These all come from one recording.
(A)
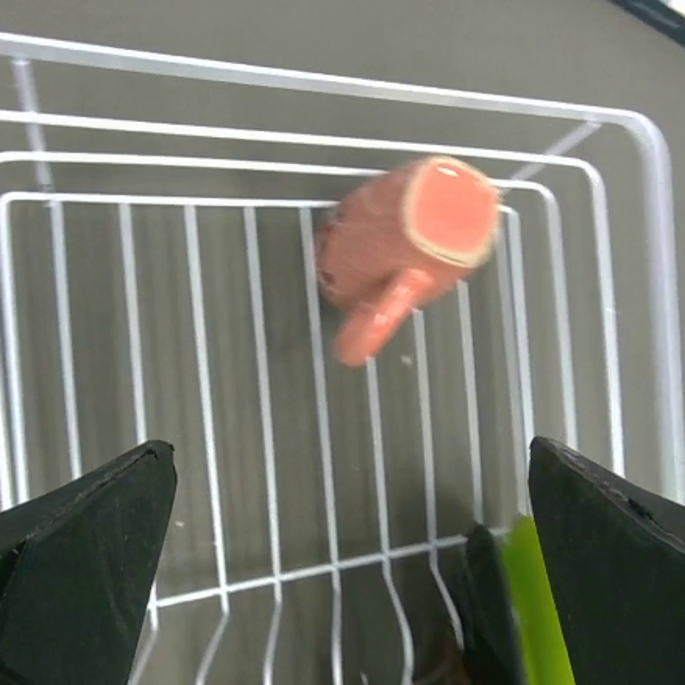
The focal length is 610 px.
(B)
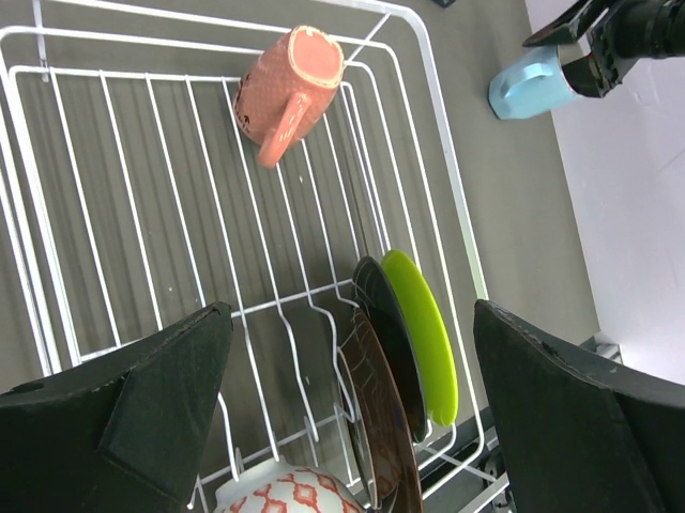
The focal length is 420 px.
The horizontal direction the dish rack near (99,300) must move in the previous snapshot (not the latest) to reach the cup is right.
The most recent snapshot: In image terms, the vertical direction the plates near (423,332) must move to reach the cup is up.
